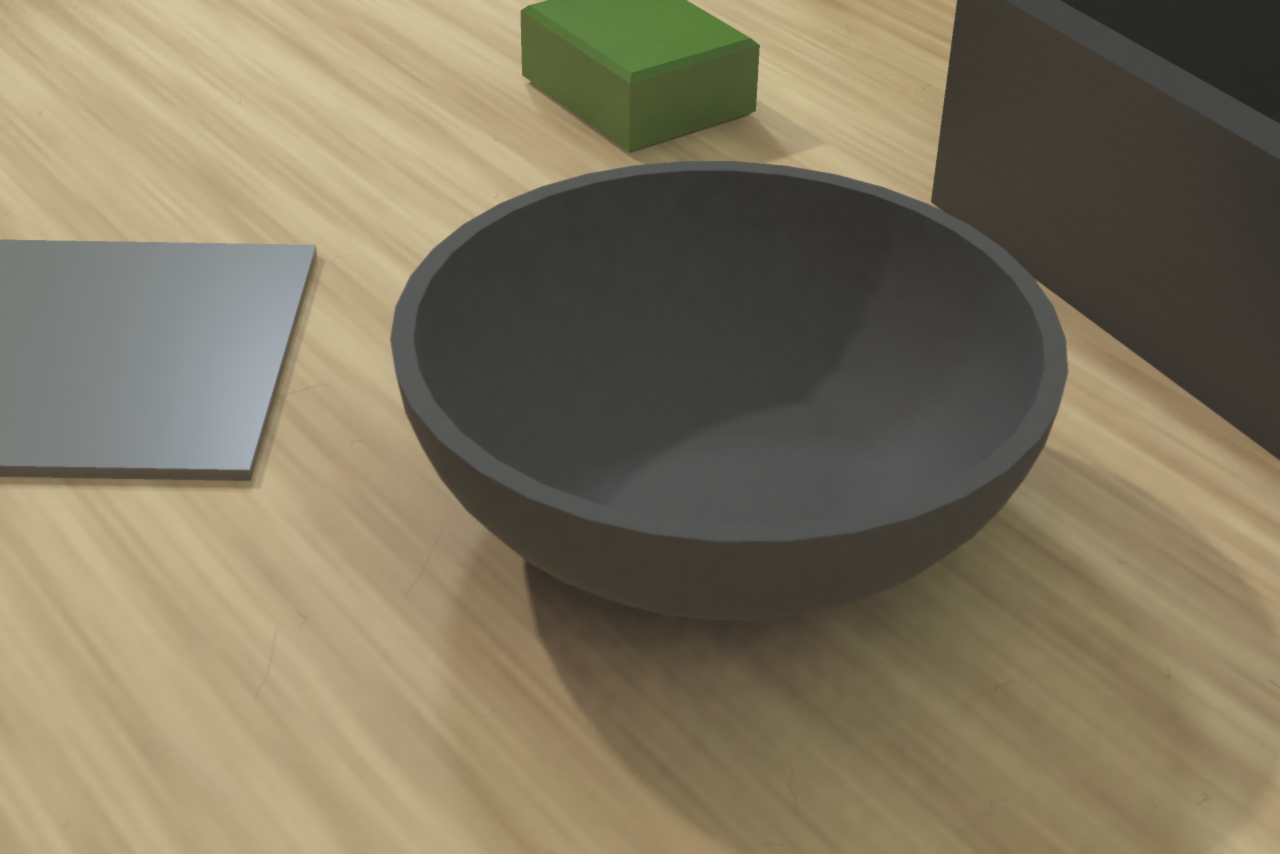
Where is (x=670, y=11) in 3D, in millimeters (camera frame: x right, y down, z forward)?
(6, -81, 348)

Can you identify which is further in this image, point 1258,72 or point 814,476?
point 1258,72

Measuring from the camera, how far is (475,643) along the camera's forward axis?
0.230 meters

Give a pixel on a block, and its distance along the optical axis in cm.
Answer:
[640, 66], 32.8 cm

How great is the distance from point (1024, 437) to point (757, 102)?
15.5 cm

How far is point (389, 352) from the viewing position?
11.10 inches

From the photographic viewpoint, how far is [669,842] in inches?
8.03

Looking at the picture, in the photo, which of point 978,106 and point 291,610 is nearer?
point 291,610

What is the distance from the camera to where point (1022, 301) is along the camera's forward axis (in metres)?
0.241

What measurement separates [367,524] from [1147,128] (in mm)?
130

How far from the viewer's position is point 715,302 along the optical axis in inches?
10.73

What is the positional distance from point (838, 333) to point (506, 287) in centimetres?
5.1

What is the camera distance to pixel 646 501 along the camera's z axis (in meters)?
0.247

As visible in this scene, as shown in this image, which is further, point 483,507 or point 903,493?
point 903,493

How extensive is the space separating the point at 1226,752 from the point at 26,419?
0.174 m

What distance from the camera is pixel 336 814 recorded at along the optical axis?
20.7 centimetres

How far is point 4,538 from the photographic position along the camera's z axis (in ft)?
0.803

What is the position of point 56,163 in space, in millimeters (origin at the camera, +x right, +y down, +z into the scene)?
(-108, -49, 329)
